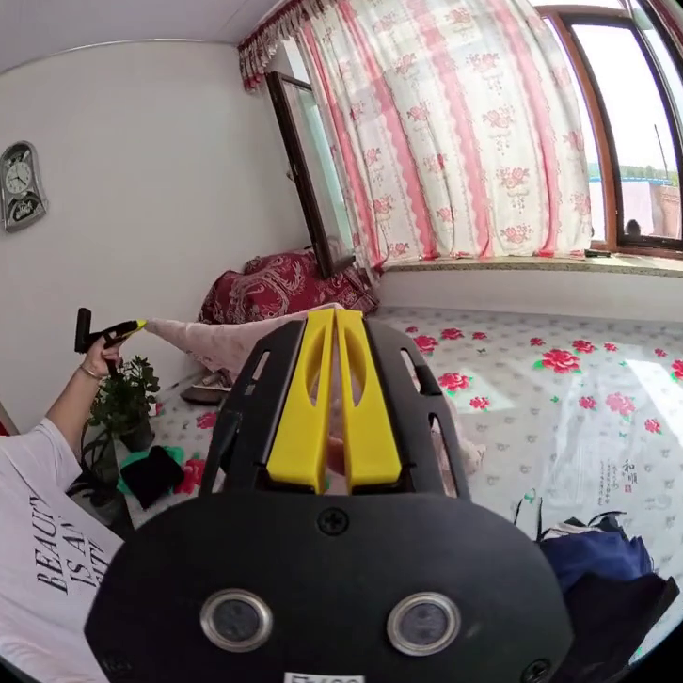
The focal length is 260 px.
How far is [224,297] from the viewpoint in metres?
1.63

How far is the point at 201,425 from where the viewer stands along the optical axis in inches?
50.08

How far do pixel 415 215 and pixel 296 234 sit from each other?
1.09 metres

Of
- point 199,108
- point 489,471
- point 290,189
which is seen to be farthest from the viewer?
point 290,189

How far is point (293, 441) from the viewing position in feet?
0.22

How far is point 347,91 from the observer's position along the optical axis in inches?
49.76

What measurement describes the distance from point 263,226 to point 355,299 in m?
0.96

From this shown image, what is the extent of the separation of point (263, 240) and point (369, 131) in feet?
3.80

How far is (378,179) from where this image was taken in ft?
5.09

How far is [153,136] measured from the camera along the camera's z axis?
3.802 feet

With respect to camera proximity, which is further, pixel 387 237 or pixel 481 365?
pixel 387 237

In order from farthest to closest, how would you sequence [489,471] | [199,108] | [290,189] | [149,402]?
1. [290,189]
2. [199,108]
3. [149,402]
4. [489,471]

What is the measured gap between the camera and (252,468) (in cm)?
6.1

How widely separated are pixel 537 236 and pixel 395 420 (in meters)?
1.75

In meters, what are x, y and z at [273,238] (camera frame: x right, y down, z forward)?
(-0.564, -0.853, 2.036)

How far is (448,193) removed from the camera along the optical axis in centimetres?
138.6

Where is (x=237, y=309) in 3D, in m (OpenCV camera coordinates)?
(-0.641, -0.189, 1.538)

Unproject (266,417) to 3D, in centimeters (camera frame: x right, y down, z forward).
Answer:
(-2.1, 2.2, 7.2)

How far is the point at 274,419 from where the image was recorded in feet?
0.24

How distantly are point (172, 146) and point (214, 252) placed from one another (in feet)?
2.84

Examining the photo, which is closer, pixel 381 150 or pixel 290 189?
pixel 381 150

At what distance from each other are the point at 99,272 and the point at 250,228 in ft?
3.81

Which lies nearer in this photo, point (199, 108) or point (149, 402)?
point (149, 402)
